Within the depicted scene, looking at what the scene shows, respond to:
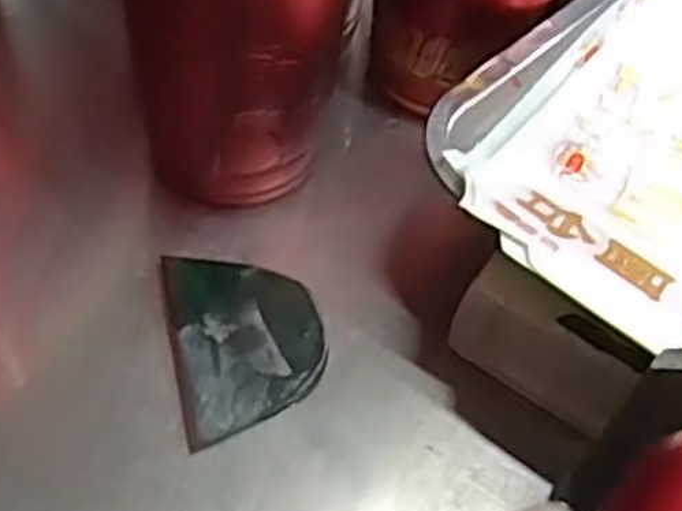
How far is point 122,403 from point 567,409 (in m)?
0.17

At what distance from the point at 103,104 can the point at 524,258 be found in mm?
263

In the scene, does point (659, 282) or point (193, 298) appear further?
point (193, 298)

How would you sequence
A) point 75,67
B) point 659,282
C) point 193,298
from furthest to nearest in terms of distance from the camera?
1. point 75,67
2. point 193,298
3. point 659,282

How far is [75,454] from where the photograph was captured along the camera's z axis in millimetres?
361

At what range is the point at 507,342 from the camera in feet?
1.24

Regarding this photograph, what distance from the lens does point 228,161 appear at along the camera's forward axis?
16.01 inches

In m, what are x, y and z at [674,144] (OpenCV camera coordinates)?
(0.136, -0.045, 0.409)

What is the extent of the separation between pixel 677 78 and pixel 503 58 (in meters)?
0.08

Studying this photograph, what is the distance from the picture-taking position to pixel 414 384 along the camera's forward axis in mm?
386

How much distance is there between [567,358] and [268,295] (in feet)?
0.39

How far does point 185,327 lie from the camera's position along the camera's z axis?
38.5 centimetres

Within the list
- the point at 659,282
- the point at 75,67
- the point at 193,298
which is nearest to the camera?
the point at 659,282

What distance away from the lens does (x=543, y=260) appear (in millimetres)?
329

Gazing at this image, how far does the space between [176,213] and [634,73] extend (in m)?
0.20

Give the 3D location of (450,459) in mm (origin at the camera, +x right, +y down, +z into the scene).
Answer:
(41, 77, 368)

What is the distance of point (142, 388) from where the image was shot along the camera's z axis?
374mm

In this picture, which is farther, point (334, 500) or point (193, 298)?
point (193, 298)

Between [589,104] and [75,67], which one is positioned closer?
[589,104]

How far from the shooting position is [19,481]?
0.35 metres

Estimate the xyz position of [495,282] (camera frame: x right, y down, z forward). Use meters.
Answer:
(0.056, 0.010, 0.361)

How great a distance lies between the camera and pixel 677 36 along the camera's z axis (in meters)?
0.43
